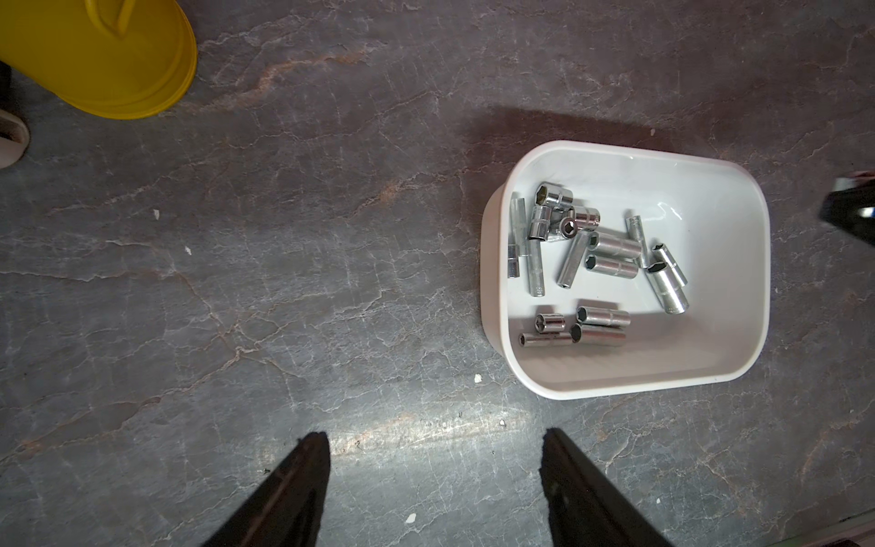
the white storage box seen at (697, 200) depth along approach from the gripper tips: 8.8 inches
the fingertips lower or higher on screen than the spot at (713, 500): higher
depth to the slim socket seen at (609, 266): 11.1 inches
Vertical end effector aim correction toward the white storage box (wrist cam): up
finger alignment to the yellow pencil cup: 6.5 inches to the left, then 4.3 inches up
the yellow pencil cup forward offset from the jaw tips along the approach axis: 4.9 inches
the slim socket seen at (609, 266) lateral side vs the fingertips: right
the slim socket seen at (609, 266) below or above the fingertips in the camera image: above
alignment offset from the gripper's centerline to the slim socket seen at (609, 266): 6.3 inches to the right, then 1.4 inches down
